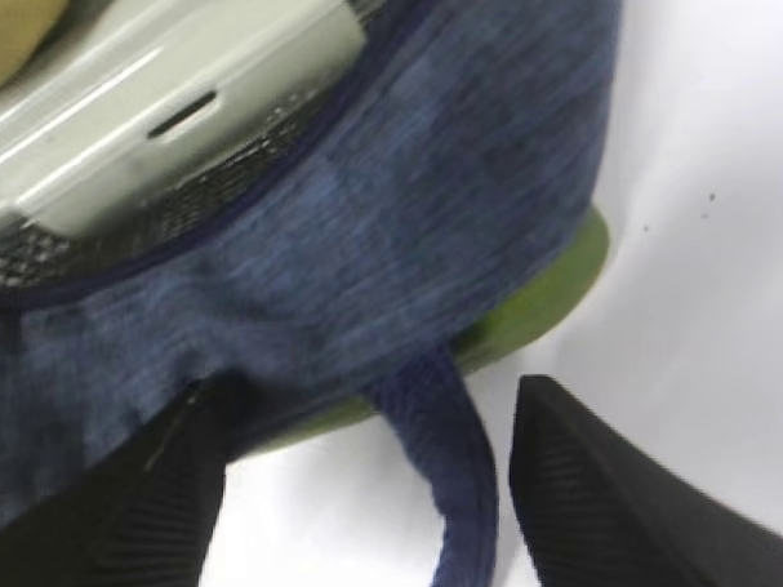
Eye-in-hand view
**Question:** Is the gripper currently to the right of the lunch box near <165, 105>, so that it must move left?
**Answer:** yes

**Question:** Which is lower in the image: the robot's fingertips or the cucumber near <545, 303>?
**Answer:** The robot's fingertips are lower in the image.

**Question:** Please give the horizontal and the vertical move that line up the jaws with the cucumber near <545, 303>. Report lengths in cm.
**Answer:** Approximately 4.4 cm to the right and 0.6 cm up.

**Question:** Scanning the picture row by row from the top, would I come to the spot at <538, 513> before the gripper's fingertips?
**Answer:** No.

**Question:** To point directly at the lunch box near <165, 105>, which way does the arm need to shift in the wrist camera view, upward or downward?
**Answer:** In the picture, up.

